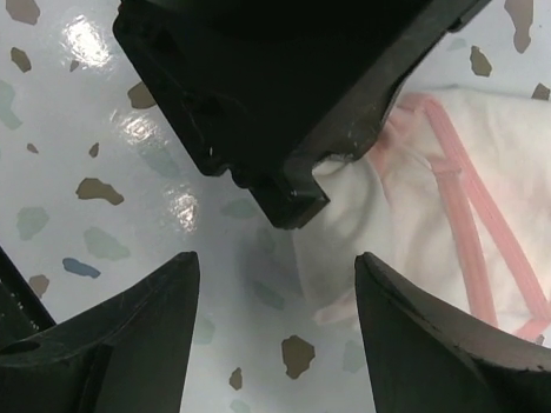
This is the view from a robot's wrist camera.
Operator: Find the depth of the surface at 137,12. (Unit: centimeters)
Robot: 10.6 cm
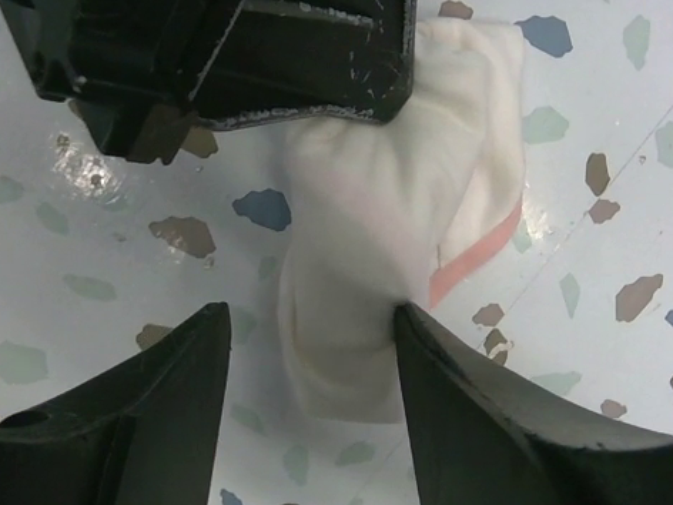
Operator: Find the depth of the surface at 593,355. (Unit: centimeters)
Robot: 20.0 cm
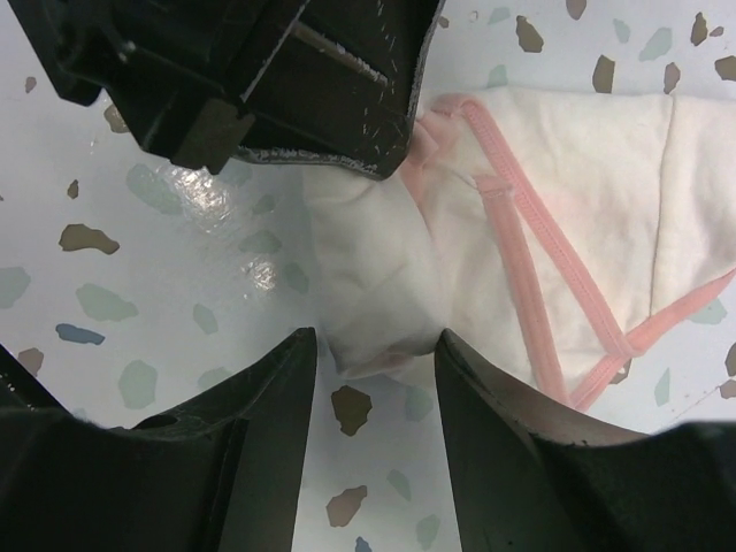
Operator: Find the depth of the surface at 125,270. (Unit: centimeters)
Robot: 15.5 cm
